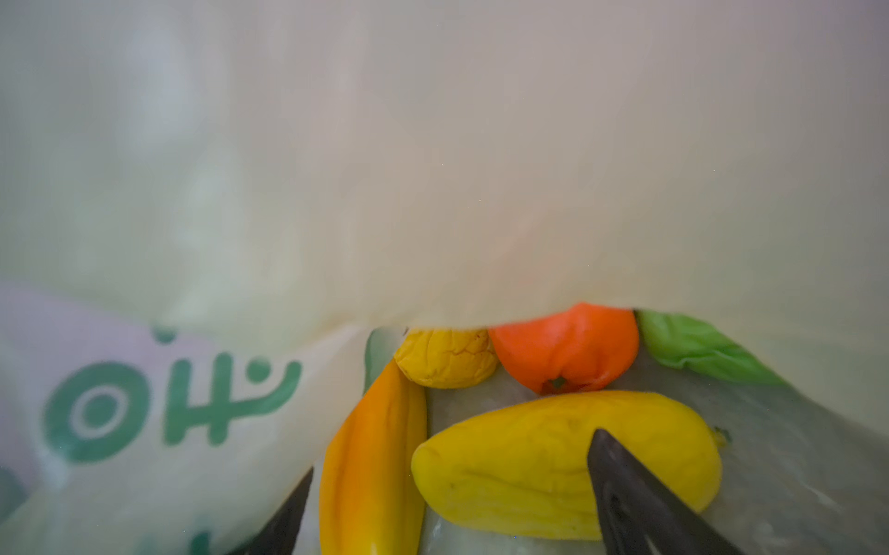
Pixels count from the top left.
How do I get my jaws over to the fruit located at x=563, y=346? Need all three directions. Answer in a sentence.
Travel 4.9 centimeters right, 0.4 centimeters up and 3.9 centimeters forward.

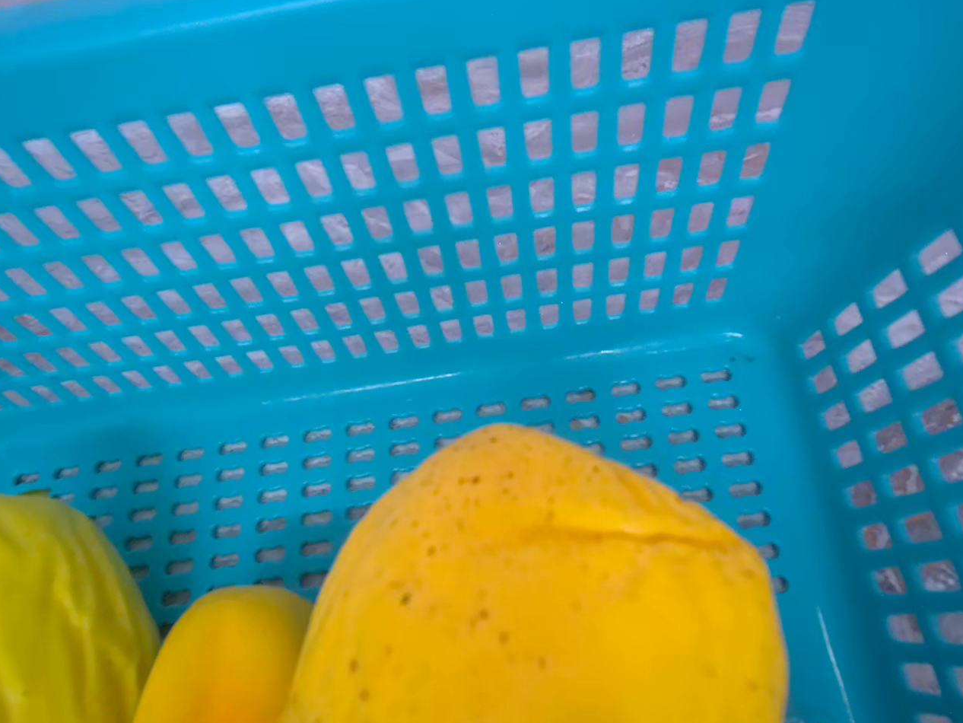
How do I get my jaws over to the teal basket located at x=327, y=51? Need all three directions. Answer in a sentence.
Travel 3.3 centimeters left, 10.2 centimeters up and 5.6 centimeters forward.

